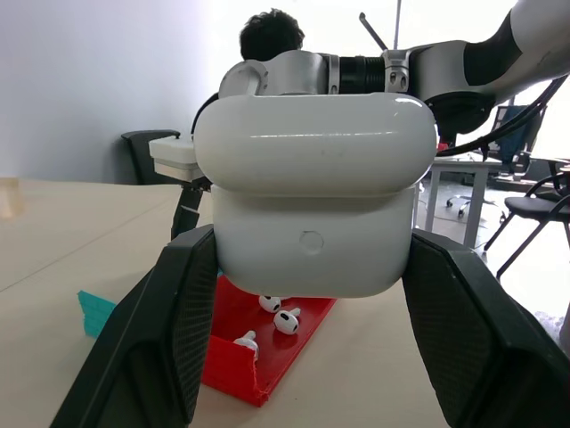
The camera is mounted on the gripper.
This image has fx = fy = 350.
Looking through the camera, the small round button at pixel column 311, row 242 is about 3.4 inches away.
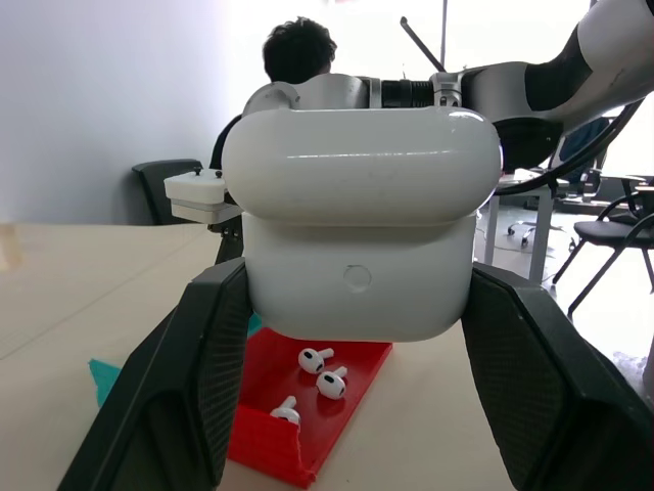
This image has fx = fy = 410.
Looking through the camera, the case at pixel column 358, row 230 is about 3.3 inches away.
